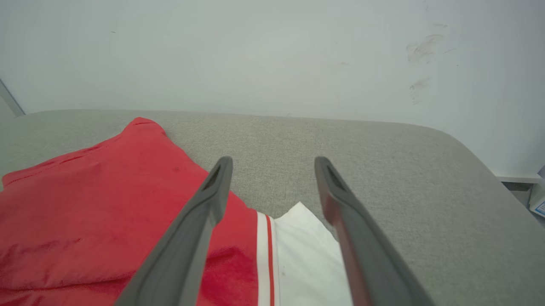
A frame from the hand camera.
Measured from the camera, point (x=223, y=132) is 38.7 cm away.
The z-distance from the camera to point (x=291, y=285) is 17.7 cm.
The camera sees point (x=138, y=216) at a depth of 22.1 cm.
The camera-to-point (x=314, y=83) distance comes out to 58.5 cm.
